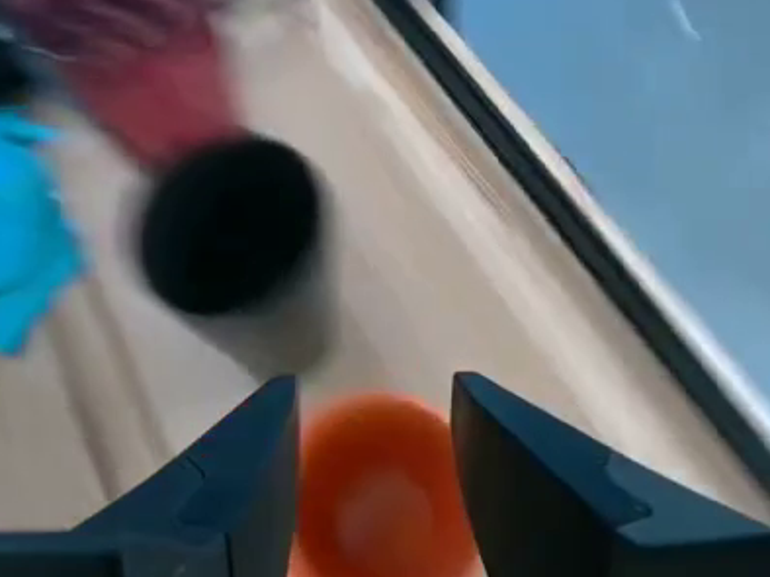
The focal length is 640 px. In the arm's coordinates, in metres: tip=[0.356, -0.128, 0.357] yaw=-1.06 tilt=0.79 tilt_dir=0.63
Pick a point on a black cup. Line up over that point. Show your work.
Black cup: pixel (243, 178)
Where the gripper would land: (403, 535)
Offset right in the image: about -0.068 m
Offset up in the image: about 0.152 m
Image right, in the arm's axes = (cos(yaw), sin(yaw)) = (cos(-1.06), sin(-1.06)) = (0.489, -0.872)
Image up, in the arm's axes = (-sin(yaw), cos(yaw)) = (0.872, 0.489)
Move = offset right * image right + offset up * image up = -0.068 * (0.489, -0.872) + 0.152 * (0.872, 0.489) = (0.099, 0.134) m
New position = tip + move = (0.356, -0.128) + (0.099, 0.134) = (0.455, 0.006) m
Length of the move = sqrt(0.099^2 + 0.134^2) = 0.167 m
Lined up to begin with (within 0.02 m)? 0.167 >= 0.02, so no
